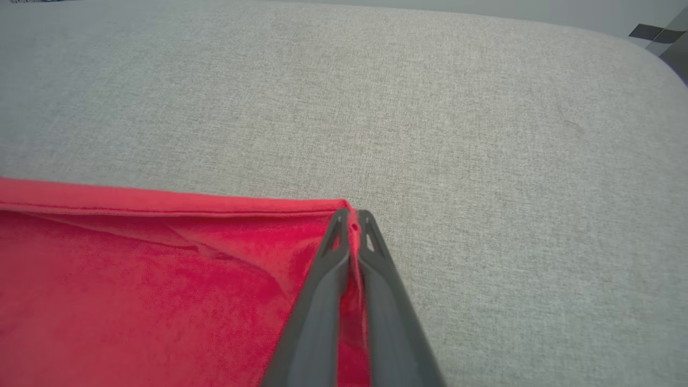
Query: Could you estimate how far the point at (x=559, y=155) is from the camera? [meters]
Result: Approx. 0.180 meters
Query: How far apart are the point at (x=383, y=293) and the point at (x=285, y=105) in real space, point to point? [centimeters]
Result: Approx. 16.8 centimeters
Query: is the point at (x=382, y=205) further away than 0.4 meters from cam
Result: Nope
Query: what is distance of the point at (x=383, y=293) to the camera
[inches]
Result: Approx. 2.7 inches
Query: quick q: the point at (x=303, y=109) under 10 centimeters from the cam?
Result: Nope
